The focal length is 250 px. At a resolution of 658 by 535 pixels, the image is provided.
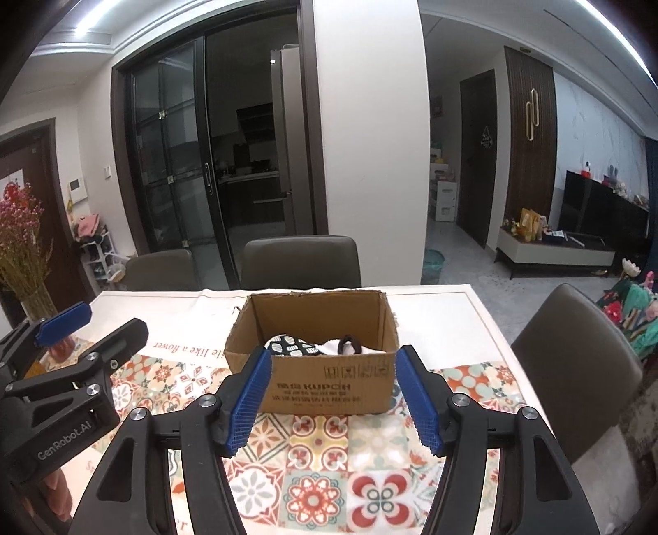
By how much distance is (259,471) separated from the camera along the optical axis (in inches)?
11.46

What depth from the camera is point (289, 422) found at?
0.369 metres

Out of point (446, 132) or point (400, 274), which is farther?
point (446, 132)

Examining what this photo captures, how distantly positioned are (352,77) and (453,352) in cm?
134.4

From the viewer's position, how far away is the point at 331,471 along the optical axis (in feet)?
0.963

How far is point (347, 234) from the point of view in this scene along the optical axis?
149.3 cm

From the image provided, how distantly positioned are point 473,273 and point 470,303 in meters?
1.801

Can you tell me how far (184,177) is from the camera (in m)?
1.422

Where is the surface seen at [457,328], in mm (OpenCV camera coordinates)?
(288, 104, 533)

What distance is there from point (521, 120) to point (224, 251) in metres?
2.855

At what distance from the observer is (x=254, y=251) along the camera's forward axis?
76.7 cm

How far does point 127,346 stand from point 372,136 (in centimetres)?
139.3

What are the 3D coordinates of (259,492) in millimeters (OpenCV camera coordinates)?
(-105, 298, 260)

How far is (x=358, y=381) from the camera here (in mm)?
320

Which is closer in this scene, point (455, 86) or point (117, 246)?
point (117, 246)

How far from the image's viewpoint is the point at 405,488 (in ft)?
0.845

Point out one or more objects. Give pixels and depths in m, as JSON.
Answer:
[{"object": "open cardboard box", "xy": [329, 386], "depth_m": 0.327}, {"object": "patterned tile runner", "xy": [316, 464], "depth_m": 0.304}]

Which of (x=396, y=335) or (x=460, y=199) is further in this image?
(x=460, y=199)
